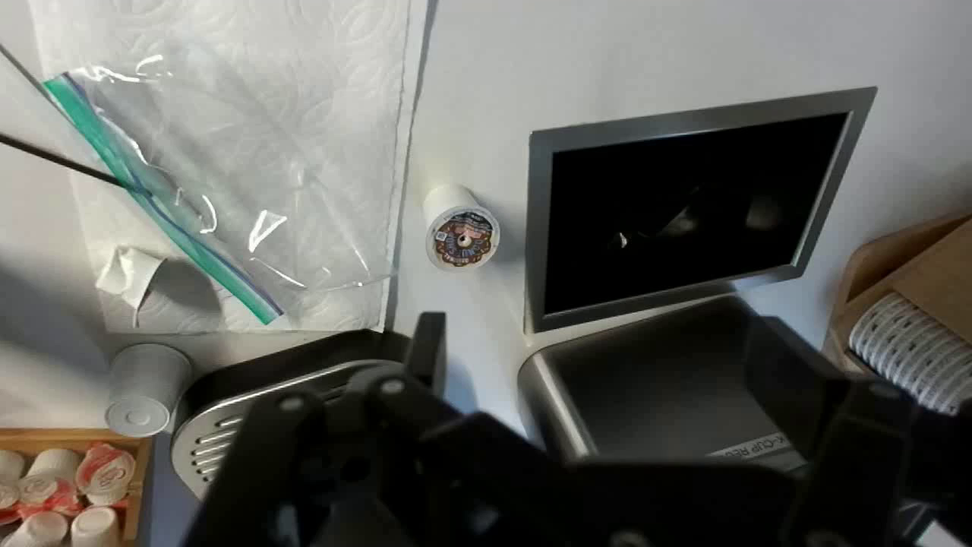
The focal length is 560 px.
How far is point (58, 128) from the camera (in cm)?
29.5
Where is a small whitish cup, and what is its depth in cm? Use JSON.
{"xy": [102, 515], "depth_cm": 40.9}
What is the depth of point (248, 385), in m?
0.398
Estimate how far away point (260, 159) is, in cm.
33.4
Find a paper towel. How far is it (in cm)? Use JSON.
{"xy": [322, 55], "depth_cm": 31.0}
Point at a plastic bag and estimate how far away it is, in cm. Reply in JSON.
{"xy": [251, 207], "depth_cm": 34.9}
